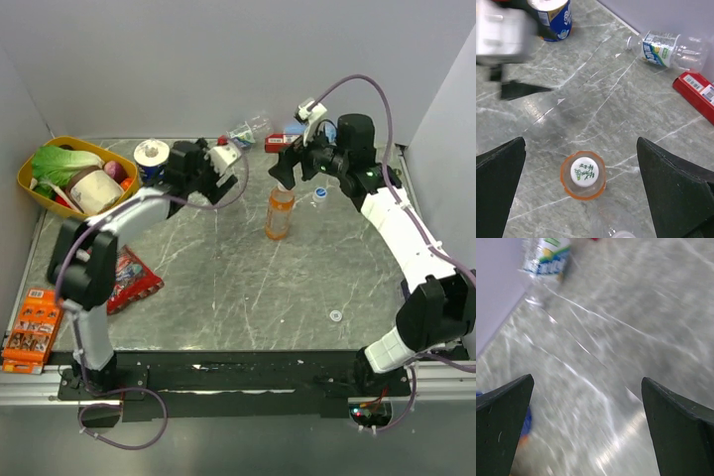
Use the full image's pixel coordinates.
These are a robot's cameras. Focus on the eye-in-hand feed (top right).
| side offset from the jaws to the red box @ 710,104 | 0.275 m right |
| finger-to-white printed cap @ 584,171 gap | 0.064 m |
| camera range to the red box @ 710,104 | 0.426 m |
